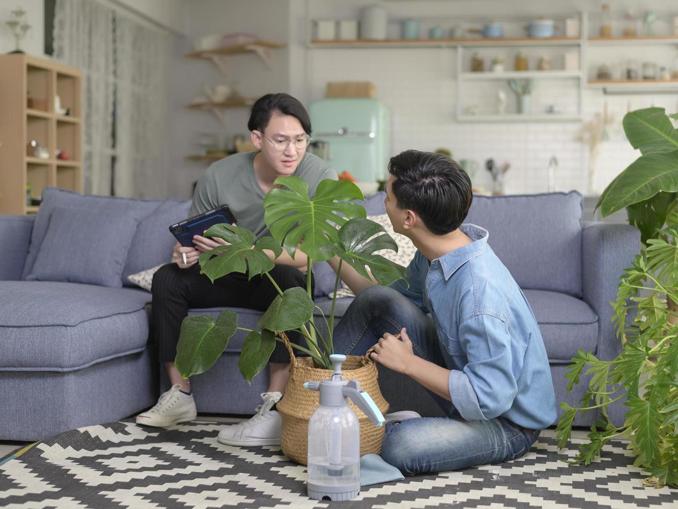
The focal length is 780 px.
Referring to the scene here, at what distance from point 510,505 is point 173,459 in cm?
98

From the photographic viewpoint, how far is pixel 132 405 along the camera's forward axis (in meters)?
2.76

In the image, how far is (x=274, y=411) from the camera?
8.23ft

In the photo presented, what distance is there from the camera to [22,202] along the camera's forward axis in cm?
542

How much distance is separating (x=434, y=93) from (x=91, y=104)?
324 centimetres

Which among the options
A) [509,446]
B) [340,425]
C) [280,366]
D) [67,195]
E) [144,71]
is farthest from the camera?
[144,71]

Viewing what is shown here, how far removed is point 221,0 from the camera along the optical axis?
8009 millimetres

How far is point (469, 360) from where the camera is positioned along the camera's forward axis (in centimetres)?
206

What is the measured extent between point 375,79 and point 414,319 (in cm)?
575

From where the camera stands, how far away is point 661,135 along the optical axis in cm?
274

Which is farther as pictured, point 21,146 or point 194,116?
point 194,116

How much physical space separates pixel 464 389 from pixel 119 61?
6155 mm

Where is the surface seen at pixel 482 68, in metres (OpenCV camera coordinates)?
(1.37, -1.77, 7.43)

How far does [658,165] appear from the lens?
2539mm

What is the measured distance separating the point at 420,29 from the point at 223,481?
20.8ft

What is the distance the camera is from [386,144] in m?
7.56

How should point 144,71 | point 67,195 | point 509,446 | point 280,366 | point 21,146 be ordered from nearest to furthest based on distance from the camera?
point 509,446
point 280,366
point 67,195
point 21,146
point 144,71

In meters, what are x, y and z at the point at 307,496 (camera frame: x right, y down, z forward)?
(-0.08, 0.61, 1.98)

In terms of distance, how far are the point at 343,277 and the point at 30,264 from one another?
1.56m

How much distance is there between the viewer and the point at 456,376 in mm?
2051

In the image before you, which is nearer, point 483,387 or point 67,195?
point 483,387

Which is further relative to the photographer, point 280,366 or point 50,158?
point 50,158

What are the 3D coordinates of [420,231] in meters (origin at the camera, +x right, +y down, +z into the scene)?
(0.23, -0.06, 2.19)
